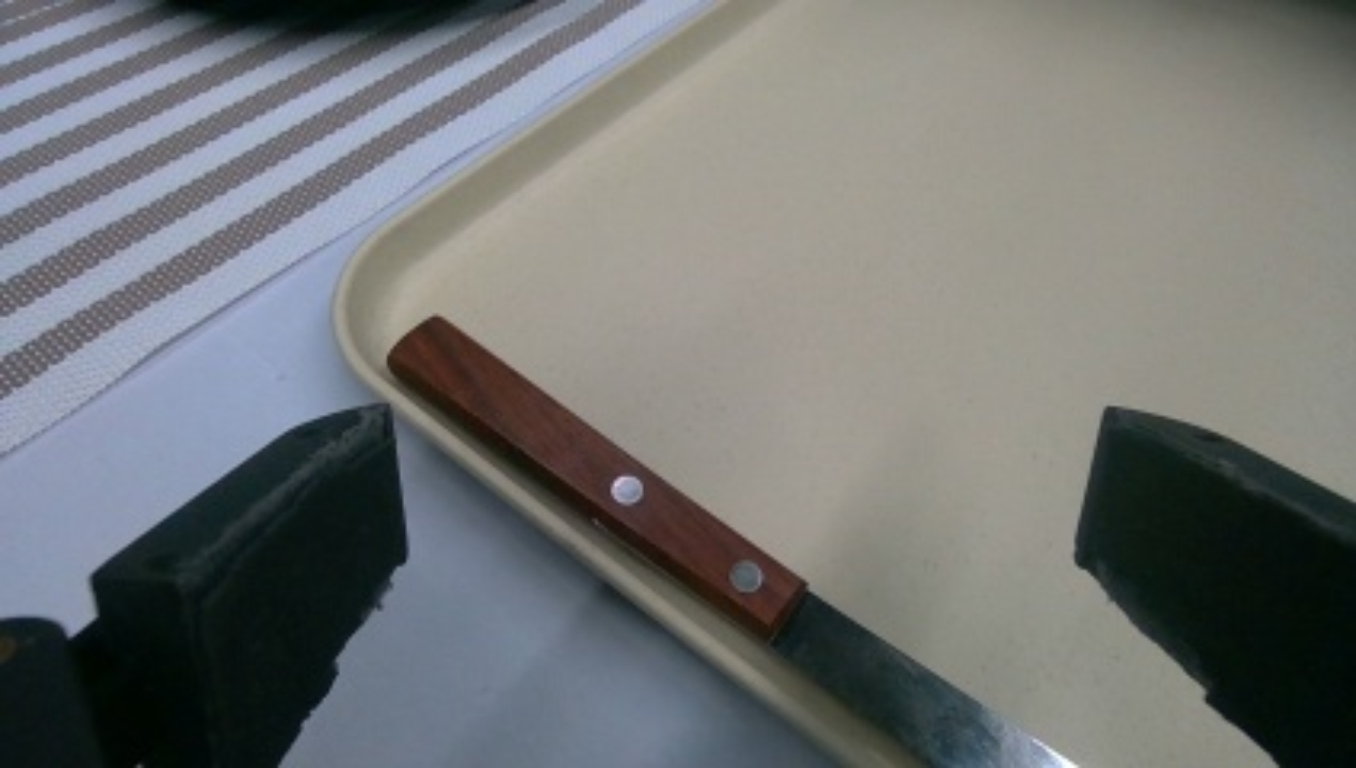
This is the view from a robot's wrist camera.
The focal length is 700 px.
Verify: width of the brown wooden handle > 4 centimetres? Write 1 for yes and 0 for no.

0

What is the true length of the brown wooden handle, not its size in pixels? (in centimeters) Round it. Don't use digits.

Ten centimetres

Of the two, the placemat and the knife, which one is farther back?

The placemat

